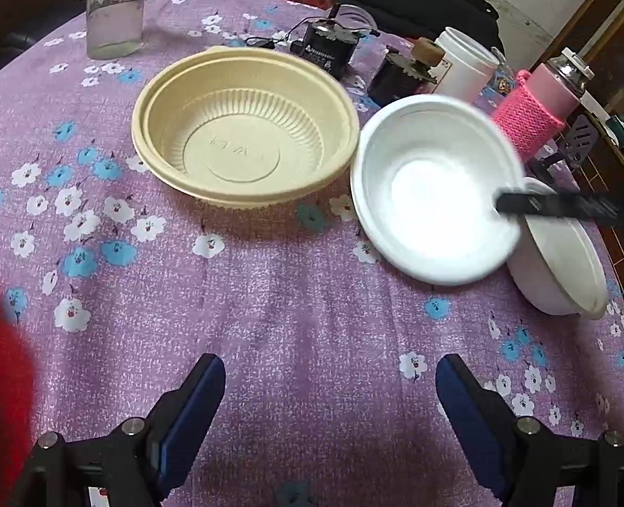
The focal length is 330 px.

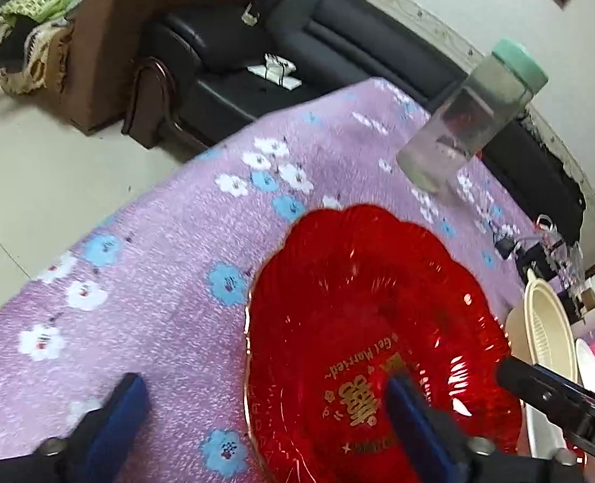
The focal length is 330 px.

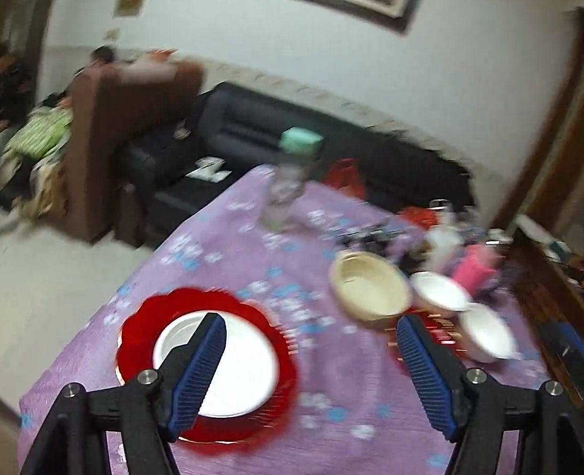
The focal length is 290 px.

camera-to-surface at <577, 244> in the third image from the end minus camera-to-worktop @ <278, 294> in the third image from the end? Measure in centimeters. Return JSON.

{"result_cm": 8.5}

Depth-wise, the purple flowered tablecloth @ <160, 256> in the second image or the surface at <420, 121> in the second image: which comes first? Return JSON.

{"result": "purple flowered tablecloth @ <160, 256> in the second image"}

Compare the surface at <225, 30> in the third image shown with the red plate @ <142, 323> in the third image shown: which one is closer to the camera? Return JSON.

{"result": "red plate @ <142, 323> in the third image shown"}

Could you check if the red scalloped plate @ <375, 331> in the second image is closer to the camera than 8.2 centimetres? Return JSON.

{"result": false}

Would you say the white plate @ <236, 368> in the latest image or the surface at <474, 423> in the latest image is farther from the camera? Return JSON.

{"result": "white plate @ <236, 368> in the latest image"}

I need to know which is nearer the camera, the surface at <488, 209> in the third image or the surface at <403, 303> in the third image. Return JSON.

{"result": "surface at <403, 303> in the third image"}

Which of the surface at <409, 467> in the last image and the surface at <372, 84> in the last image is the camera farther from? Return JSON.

{"result": "surface at <372, 84> in the last image"}

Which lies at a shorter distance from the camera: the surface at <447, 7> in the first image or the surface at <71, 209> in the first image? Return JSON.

{"result": "surface at <71, 209> in the first image"}

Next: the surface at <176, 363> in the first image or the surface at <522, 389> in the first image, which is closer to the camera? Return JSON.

{"result": "surface at <176, 363> in the first image"}

